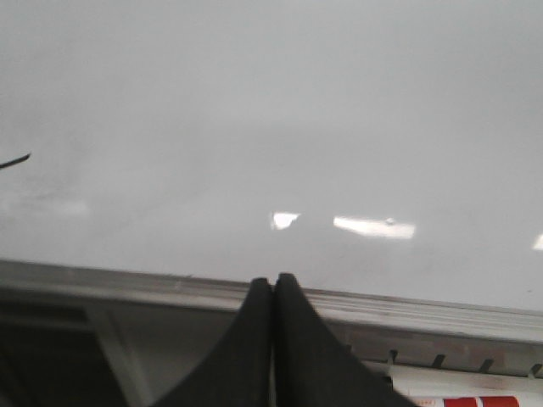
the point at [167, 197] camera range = 27.0 cm.
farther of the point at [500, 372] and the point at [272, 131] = The point at [500, 372].
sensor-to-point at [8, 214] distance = 28.2 cm.
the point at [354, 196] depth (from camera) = 25.6 cm.
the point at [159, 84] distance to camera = 26.8 cm.
